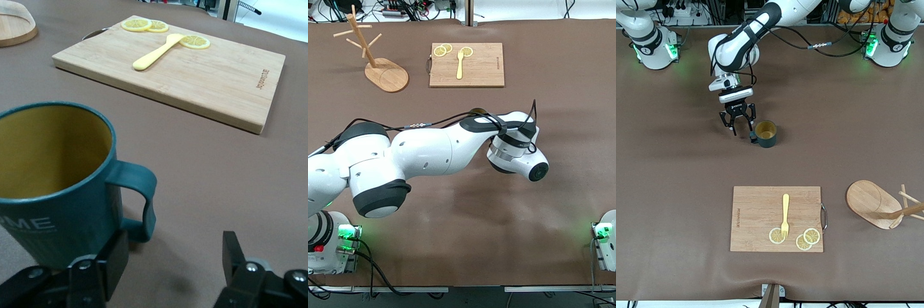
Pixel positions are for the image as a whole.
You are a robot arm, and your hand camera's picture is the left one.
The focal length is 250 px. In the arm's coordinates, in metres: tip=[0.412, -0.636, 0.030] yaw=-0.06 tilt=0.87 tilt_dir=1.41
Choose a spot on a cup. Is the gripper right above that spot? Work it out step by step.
Cup: pixel (41, 186)
Where the gripper would land: (171, 272)
Offset right in the picture ≈ -0.107 m
Offset up in the picture ≈ 0.052 m
Picture right, in the arm's axes = (cos(yaw), sin(yaw)) = (cos(-0.06), sin(-0.06)) = (0.998, -0.060)
Picture up, in the arm's axes = (-sin(yaw), cos(yaw)) = (0.060, 0.998)
Move = offset right * picture right + offset up * picture up = -0.107 * (0.998, -0.060) + 0.052 * (0.060, 0.998) = (-0.104, 0.058) m
Target = tip + move = (0.412, -0.636) + (-0.104, 0.058) = (0.308, -0.578) m
Distance to move = sqrt((-0.104)^2 + 0.058^2) = 0.119 m
Lined up (within 0.02 m)? 0.119 >= 0.02, so no
